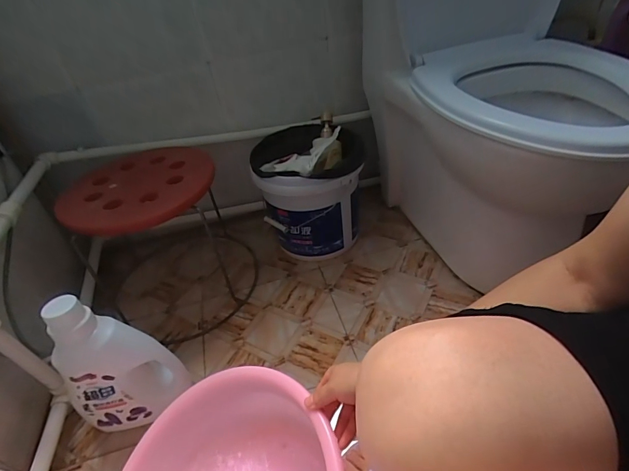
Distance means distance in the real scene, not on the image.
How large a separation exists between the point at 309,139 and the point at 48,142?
0.609 meters

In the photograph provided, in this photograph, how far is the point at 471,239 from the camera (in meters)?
0.716

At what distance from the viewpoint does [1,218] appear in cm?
64.9

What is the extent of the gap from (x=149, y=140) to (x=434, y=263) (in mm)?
758

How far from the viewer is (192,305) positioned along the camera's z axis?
870 millimetres

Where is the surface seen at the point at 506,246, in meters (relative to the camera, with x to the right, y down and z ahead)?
(0.351, 0.019, 0.667)

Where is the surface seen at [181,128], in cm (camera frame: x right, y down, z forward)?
(-32.2, -25.9, 88.6)

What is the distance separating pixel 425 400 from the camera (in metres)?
0.181

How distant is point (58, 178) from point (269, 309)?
573mm

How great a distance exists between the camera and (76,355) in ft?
1.744

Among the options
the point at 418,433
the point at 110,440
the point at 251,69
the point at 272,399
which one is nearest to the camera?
the point at 418,433

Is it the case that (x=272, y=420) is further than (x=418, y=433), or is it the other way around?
(x=272, y=420)

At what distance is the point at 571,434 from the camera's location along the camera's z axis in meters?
0.179

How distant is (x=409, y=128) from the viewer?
735 millimetres

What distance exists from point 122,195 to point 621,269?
2.455ft

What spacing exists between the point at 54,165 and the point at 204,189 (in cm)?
42.8

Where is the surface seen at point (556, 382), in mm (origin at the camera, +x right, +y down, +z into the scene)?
(127, 77, 191)

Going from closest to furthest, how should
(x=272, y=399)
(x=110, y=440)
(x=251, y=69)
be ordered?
1. (x=272, y=399)
2. (x=110, y=440)
3. (x=251, y=69)

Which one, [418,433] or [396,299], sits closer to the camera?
[418,433]

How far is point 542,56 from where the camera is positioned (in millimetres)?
738

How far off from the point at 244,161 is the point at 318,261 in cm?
32.3

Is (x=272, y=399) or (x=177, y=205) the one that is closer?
(x=272, y=399)

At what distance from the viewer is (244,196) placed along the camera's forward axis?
1.034m
